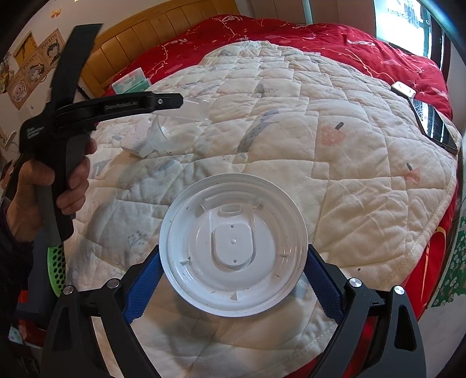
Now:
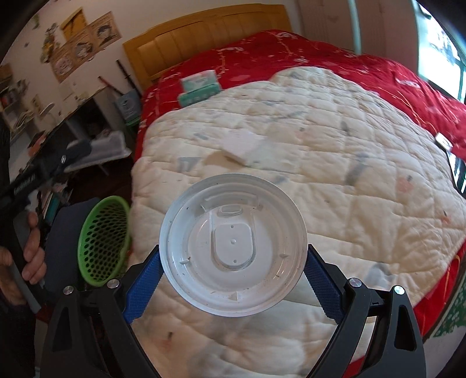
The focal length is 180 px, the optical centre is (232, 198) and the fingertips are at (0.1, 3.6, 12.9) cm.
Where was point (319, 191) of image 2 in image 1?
[202, 167]
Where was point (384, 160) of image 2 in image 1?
[301, 112]
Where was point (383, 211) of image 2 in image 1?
[288, 177]
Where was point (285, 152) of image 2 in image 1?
[182, 133]
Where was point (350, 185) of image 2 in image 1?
[243, 152]
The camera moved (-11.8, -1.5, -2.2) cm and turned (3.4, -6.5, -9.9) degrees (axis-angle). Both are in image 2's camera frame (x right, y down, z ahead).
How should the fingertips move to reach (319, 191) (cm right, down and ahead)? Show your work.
Match in image 1: (202, 167)
Lens distortion: too large to triangulate
Estimated depth ≈ 21.3 cm
Right of the camera ≈ 11.2 cm
Down from the camera ≈ -0.9 cm
From the fingertips = (right, down, depth) − fingertips = (11.2, -0.9, 21.3) − (0.1, 3.6, 12.9) = (11.1, -4.5, 8.4) cm
If I closed now, would that point be between the fingertips? no
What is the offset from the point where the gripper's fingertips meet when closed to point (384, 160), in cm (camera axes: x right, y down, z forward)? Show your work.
Match in image 1: (301, 112)
Lens distortion: too large to triangulate
Estimated depth ≈ 19.8 cm
Right of the camera ≈ 23.4 cm
Down from the camera ≈ -5.8 cm
From the fingertips = (right, down, depth) − fingertips = (23.4, -5.8, 19.8) − (0.1, 3.6, 12.9) = (23.3, -9.4, 6.9) cm
If I closed now, would that point be between the fingertips? no
